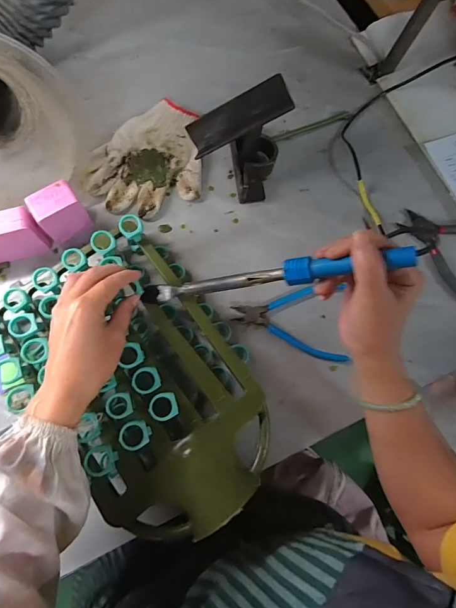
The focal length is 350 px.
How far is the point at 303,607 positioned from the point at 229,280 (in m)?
0.281

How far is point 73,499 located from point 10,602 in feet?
0.222

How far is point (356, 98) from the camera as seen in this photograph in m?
0.599

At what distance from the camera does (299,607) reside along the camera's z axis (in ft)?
0.985

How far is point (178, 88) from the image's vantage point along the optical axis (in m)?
0.565

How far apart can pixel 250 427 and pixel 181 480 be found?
0.334ft

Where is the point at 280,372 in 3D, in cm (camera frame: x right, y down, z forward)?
(6.5, 8.4, 44.8)

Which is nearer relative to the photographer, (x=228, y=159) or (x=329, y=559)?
(x=329, y=559)

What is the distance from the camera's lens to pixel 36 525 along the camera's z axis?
272 mm

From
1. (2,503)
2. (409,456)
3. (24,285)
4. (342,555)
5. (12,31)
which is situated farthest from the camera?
(12,31)

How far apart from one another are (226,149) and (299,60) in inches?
10.20

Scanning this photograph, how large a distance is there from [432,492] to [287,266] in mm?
259

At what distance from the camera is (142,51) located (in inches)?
22.59

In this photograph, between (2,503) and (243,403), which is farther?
(243,403)

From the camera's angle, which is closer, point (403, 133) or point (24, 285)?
point (24, 285)

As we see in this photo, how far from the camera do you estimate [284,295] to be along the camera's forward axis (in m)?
0.455

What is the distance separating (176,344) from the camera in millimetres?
398

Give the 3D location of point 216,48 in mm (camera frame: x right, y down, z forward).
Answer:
(-21, -441, 589)

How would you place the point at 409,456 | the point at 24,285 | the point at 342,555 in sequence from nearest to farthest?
1. the point at 342,555
2. the point at 409,456
3. the point at 24,285

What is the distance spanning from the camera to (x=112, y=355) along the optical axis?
0.332 metres

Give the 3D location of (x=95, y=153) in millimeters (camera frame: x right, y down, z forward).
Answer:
(-191, -217, 495)

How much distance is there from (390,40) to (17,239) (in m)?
0.670

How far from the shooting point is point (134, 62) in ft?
1.835
